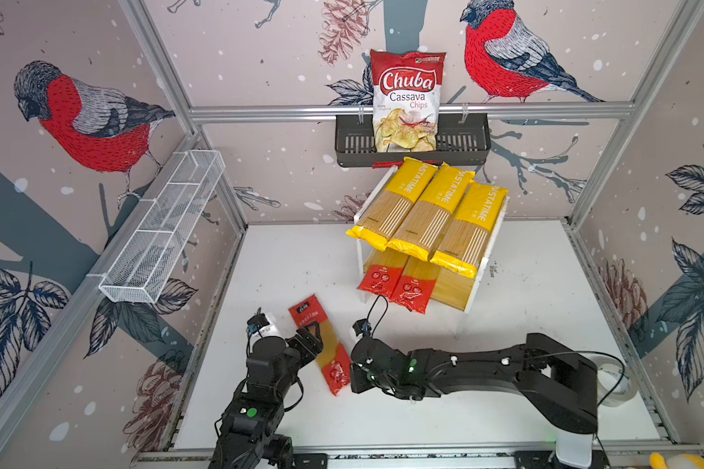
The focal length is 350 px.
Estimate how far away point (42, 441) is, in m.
0.583
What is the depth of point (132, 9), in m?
0.748
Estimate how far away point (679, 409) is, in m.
0.837
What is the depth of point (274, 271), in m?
1.110
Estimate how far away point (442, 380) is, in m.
0.579
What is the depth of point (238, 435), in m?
0.546
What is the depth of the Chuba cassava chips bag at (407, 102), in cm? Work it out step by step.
Edges: (406, 153), (408, 51)
Physical size: about 24.3 cm
Size in the image = sqrt((408 - 406)^2 + (153 - 51)^2) = 102 px
Distance from the camera = focal length * physical size / size in the image = 350 * 24.3 / 102 = 83.4 cm
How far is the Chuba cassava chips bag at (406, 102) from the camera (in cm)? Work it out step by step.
Edges: (372, 101), (439, 102)
Physical size: about 16.8 cm
Size in the image = sqrt((439 - 372)^2 + (102 - 101)^2) = 67 px
Distance from the camera = focal length * physical size / size in the image = 350 * 16.8 / 67 = 87.8 cm
